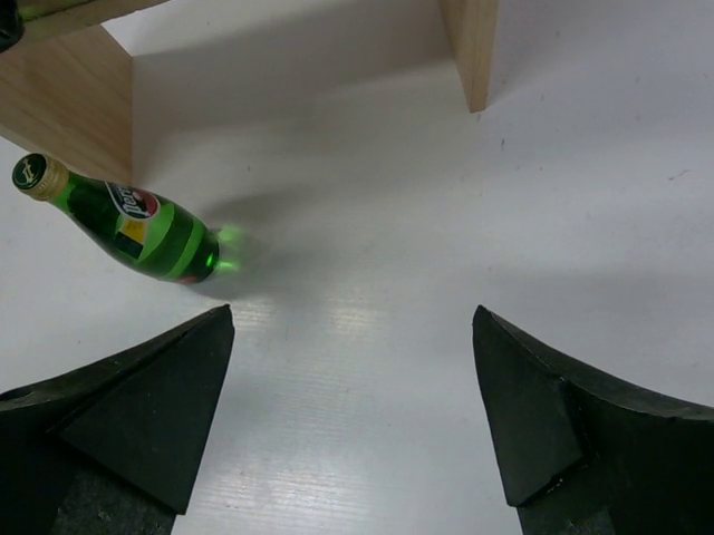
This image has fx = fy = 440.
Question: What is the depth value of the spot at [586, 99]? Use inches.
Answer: 16.0 inches

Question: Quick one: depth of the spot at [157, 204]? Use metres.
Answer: 0.347 metres

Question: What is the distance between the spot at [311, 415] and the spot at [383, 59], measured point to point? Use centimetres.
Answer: 36.3 centimetres

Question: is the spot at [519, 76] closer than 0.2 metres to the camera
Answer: no

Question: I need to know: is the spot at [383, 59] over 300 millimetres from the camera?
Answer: yes

